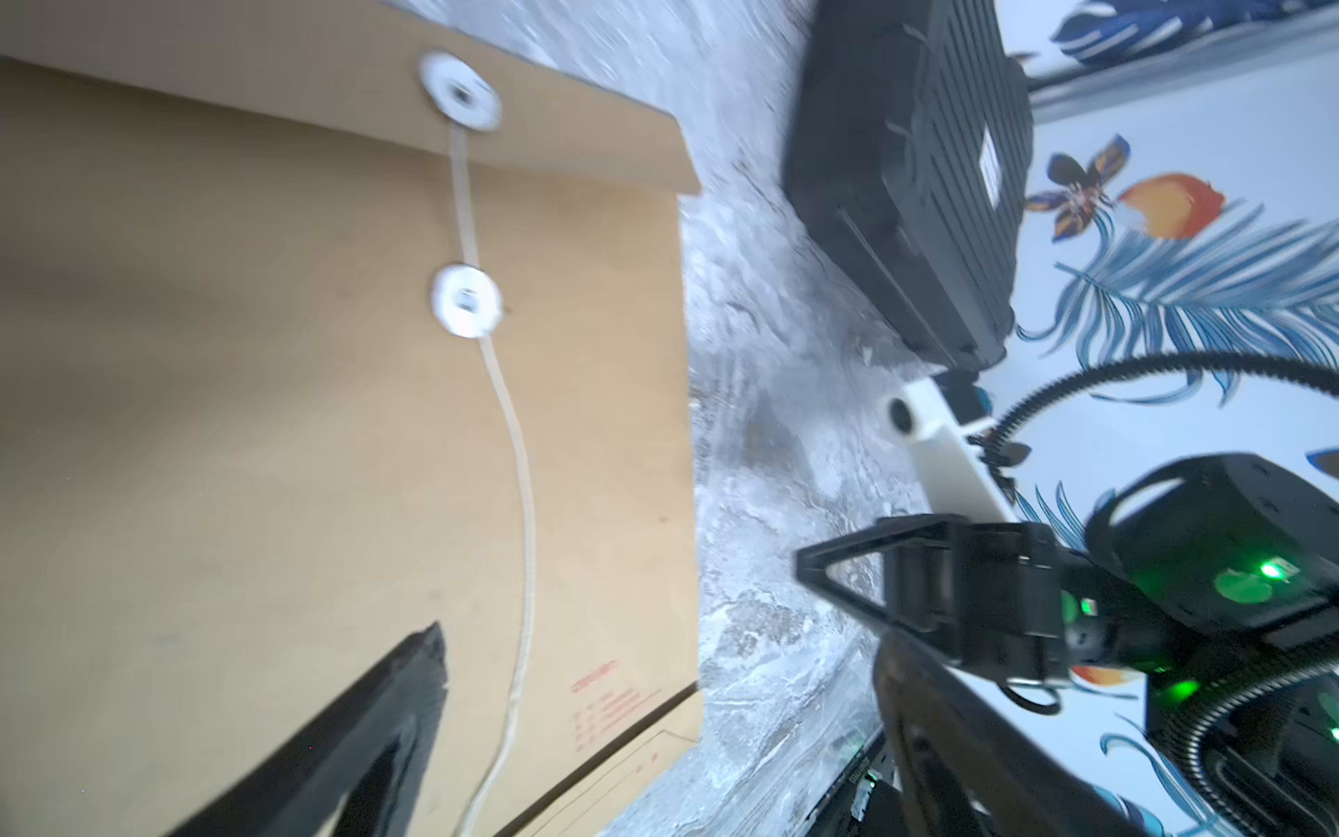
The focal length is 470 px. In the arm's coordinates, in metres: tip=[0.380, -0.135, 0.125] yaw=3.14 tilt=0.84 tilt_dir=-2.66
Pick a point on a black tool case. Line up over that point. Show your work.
Black tool case: at (909, 155)
Where the gripper would land: (444, 514)
Offset right in the picture ≈ 0.245 m
Offset up in the picture ≈ 0.161 m
Picture right, in the arm's axes = (cos(yaw), sin(yaw)) = (cos(3.14), sin(3.14)) = (-1.000, 0.002)
Picture up, in the arm's axes = (-sin(yaw), cos(yaw)) = (-0.002, -1.000)
Move = offset right × picture right + offset up × picture up = 0.245 × (-1.000, 0.002) + 0.161 × (-0.002, -1.000) = (-0.245, -0.161) m
New position = tip + move = (0.380, -0.135) + (-0.245, -0.161) = (0.135, -0.296) m
Length of the move = √((-0.245)² + (-0.161)²) = 0.293 m
Lined up before the move (within 0.02 m)? 0.293 ≥ 0.02, so no
